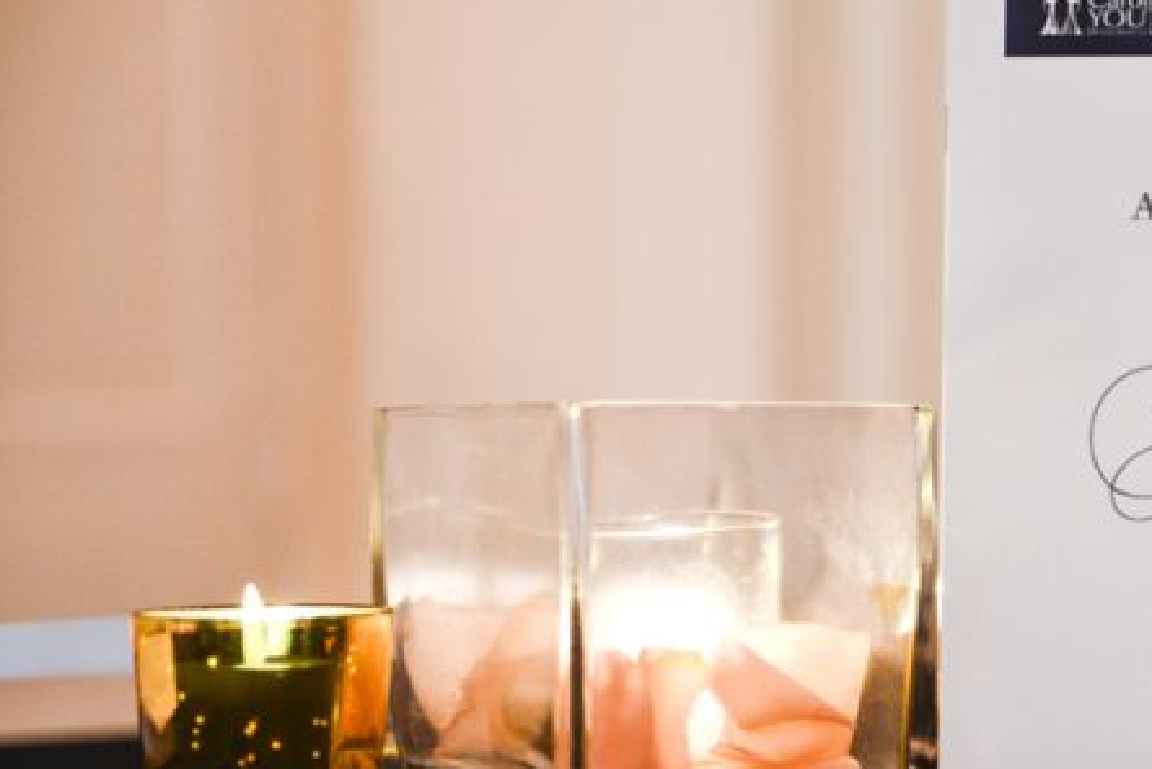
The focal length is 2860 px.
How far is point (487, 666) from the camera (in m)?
0.64
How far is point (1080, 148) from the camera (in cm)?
65.2
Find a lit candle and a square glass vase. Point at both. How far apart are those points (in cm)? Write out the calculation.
Lit candle: at (262, 741), depth: about 60.5 cm
Square glass vase: at (658, 633), depth: about 63.5 cm
Difference in the image plane: about 8.3 cm
Depth difference = 63.5 - 60.5 = 3.0 cm
Straight-line distance = sqrt(difference in the image plane^2 + depth difference^2) = sqrt(8.3^2 + 3.0^2) = 8.8 cm
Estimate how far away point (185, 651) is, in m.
0.60
